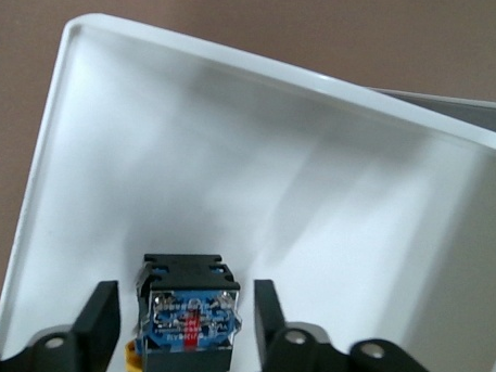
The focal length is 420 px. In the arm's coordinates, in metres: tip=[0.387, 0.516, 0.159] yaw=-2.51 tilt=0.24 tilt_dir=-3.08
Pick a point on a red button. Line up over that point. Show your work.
Red button: at (188, 324)
Going straight down, the gripper lands at: (185, 299)
Offset right in the image: about 0.000 m
Offset up in the image: about -0.008 m
Image right, in the arm's axes = (cos(yaw), sin(yaw)) = (cos(-2.51), sin(-2.51)) = (-0.807, -0.590)
Image up, in the arm's axes = (-sin(yaw), cos(yaw)) = (0.590, -0.807)
Move = offset right * image right + offset up * image up = 0.000 * (-0.807, -0.590) + (-0.008) * (0.590, -0.807) = (-0.005, 0.006) m
New position = tip + move = (0.387, 0.516) + (-0.005, 0.006) = (0.382, 0.522) m
Length of the move = sqrt((-0.005)^2 + 0.006^2) = 0.008 m
Lined up before the move (within 0.02 m)? 0.008 < 0.02, so yes
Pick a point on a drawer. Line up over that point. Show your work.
Drawer: at (59, 157)
Going straight down, the gripper lands at: (185, 299)
Offset right in the image: about -0.046 m
Offset up in the image: about 0.052 m
Image right, in the arm's axes = (cos(yaw), sin(yaw)) = (cos(-2.51), sin(-2.51)) = (-0.807, -0.590)
Image up, in the arm's axes = (-sin(yaw), cos(yaw)) = (0.590, -0.807)
Move = offset right * image right + offset up * image up = -0.046 * (-0.807, -0.590) + 0.052 * (0.590, -0.807) = (0.068, -0.015) m
New position = tip + move = (0.387, 0.516) + (0.068, -0.015) = (0.455, 0.501) m
Length of the move = sqrt(0.068^2 + (-0.015)^2) = 0.070 m
Lined up before the move (within 0.02 m)? 0.070 >= 0.02, so no
